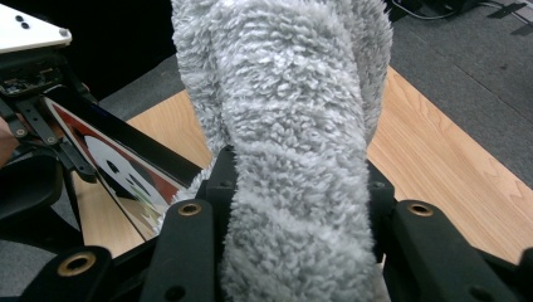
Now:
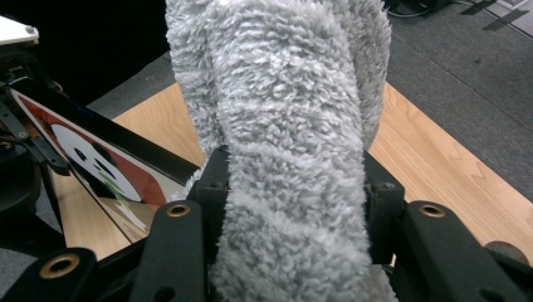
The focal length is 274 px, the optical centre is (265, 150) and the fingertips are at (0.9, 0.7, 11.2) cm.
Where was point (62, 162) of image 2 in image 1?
[90, 170]
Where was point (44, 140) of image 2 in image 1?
[73, 146]
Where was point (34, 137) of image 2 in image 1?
[62, 143]
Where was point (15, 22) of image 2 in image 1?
[50, 24]
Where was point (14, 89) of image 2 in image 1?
[49, 98]
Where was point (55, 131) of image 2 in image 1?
[88, 141]
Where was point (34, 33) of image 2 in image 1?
[67, 36]
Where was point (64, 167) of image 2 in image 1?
[92, 175]
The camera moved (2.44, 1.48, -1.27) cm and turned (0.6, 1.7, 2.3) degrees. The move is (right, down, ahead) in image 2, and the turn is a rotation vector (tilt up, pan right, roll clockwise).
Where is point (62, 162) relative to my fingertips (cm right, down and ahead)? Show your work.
In image 1: (90, 170)
Lens distortion: small
With the camera's turn undone = (90, 170) rotated by (-0.6, -1.7, -2.3) degrees = (79, 181)
Disparity in y = 181 - 162 = 19 px
Pixels from centre = 181 - 150 = 31 px
Depth = (focal length * move down - pixels from centre * move ahead) / disparity = (274 * 1.48 - 31 * (-1.27)) / 19 = (405.52 - (-39.37)) / 19 = 444.89 / 19 = 23.4 cm
Right of the camera ~ -17.6 cm
Down from the camera ~ 1.0 cm
From the fingertips = (right, down, depth) - fingertips = (-17.6, 1.0, 23.4) - (0.9, 0.7, 11.2) = (-18.5, 0.3, 12.2) cm
Between the fingers? no
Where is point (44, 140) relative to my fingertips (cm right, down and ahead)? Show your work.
In image 1: (73, 146)
Lens distortion: small
With the camera's turn undone = (73, 146) rotated by (-0.6, -1.7, -2.3) degrees = (61, 157)
Disparity in x = 61 - 44 = 17 px
Pixels from centre = 61 - 265 = -204 px
Depth = (focal length * move right - pixels from centre * move ahead) / disparity = (274 * 2.44 - (-204) * (-1.27)) / 17 = (668.56 - 259.08) / 17 = 409.48 / 17 = 24.1 cm
Right of the camera ~ -19.7 cm
Down from the camera ~ -0.9 cm
From the fingertips = (right, down, depth) - fingertips = (-19.7, -0.9, 24.1) - (0.9, 0.7, 11.2) = (-20.6, -1.6, 12.9) cm
Between the fingers? no
